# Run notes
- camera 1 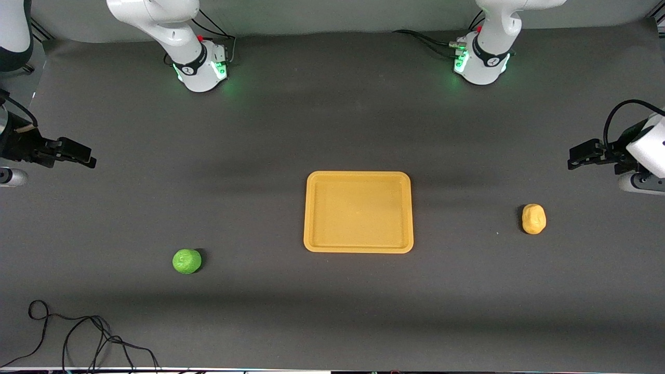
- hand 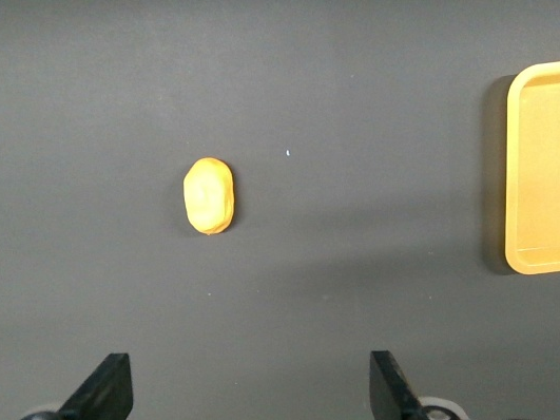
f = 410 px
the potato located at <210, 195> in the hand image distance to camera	48 centimeters
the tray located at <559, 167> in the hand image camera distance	53 centimeters
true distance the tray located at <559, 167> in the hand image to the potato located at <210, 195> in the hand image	45 centimeters
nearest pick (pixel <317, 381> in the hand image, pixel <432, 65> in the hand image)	pixel <432, 65> in the hand image
